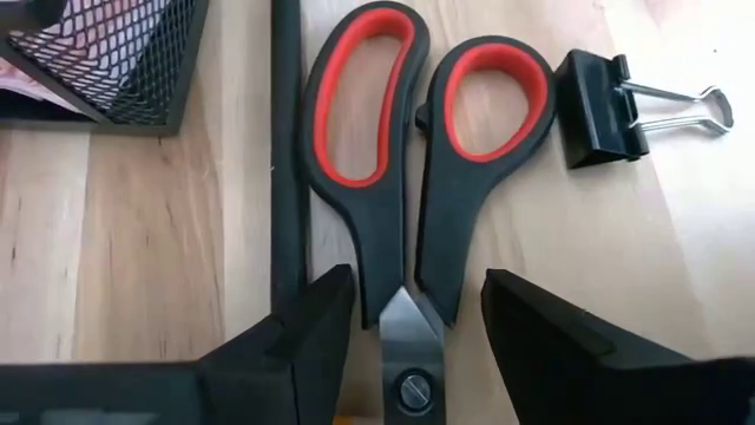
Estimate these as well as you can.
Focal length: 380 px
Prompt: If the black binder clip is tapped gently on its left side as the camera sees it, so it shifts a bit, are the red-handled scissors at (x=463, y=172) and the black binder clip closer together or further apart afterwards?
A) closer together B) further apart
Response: B

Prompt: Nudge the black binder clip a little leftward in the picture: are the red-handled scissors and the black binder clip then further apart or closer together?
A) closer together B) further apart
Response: A

